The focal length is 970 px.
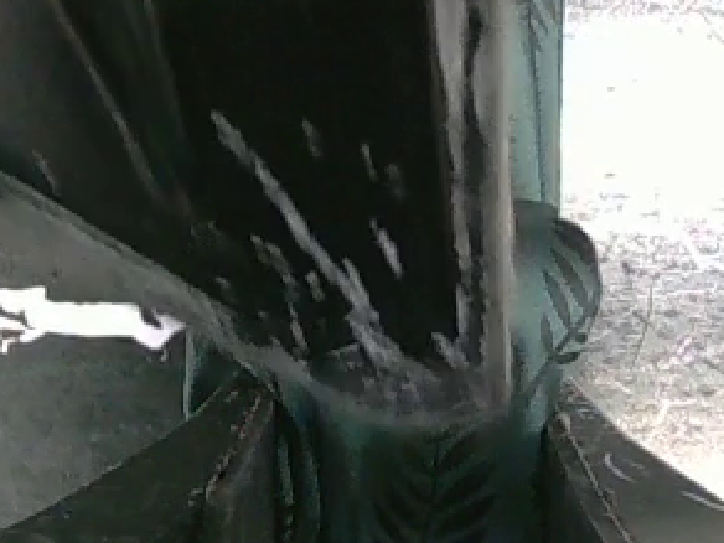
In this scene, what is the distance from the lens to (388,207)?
7.1cm

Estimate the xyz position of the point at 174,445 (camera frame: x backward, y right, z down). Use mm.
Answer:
(-103, -19, 18)

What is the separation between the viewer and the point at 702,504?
8.7 cm

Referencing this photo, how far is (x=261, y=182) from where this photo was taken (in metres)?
0.070

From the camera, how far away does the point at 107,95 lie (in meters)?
0.065

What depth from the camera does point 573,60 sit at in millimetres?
153

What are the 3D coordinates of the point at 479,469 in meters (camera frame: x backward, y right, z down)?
(-0.121, 0.015, 0.025)

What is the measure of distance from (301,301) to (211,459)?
2.8cm

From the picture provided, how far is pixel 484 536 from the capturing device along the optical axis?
0.416 feet

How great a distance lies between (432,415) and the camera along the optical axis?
8.8 cm

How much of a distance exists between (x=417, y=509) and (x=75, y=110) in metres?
0.075

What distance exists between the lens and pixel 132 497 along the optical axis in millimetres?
89

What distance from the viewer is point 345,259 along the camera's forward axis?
75mm

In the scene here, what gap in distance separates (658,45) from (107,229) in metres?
0.108

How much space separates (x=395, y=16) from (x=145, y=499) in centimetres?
5.1

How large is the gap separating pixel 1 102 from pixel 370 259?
28 millimetres

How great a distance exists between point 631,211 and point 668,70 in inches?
0.93

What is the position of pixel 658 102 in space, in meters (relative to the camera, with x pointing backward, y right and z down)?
(-0.153, 0.048, -0.027)
